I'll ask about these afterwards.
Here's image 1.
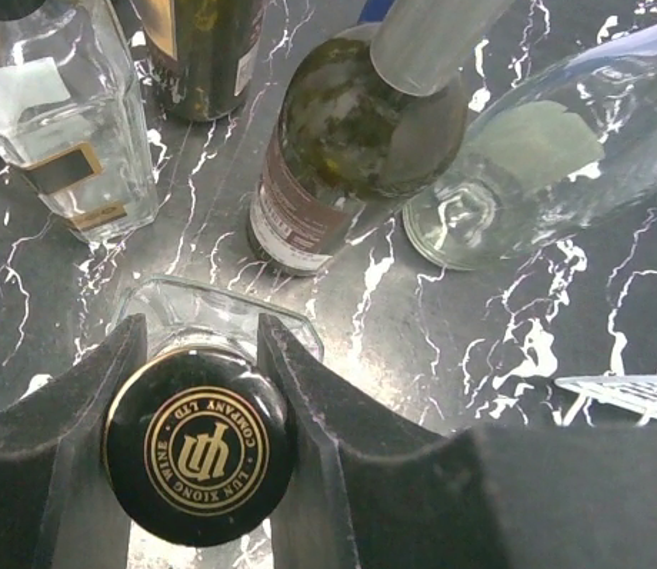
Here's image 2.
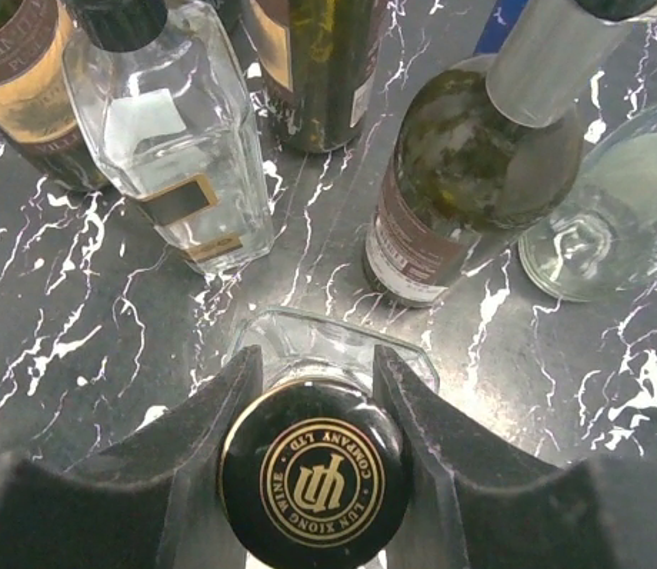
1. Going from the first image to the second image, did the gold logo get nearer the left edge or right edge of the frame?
Right edge.
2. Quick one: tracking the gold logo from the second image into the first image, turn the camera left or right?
Left.
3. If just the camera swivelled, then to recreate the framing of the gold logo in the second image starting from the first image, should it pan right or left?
Left.
